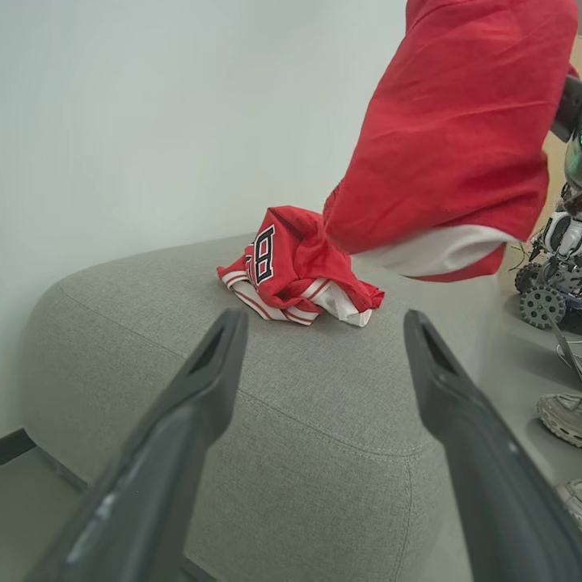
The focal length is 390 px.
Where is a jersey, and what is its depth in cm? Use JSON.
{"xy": [290, 271], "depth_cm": 45.2}
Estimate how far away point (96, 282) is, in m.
0.47
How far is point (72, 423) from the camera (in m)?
0.46
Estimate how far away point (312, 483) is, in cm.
34.6
